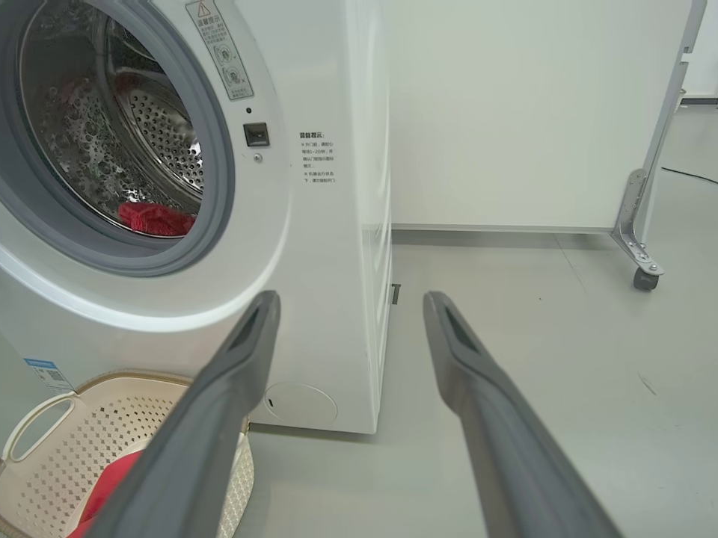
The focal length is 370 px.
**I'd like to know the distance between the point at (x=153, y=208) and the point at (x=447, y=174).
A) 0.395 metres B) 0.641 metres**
B) 0.641 metres

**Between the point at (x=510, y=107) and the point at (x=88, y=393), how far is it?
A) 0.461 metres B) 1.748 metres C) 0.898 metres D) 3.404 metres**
C) 0.898 metres

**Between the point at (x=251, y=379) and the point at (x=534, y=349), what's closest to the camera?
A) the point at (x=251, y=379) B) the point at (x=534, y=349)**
A) the point at (x=251, y=379)

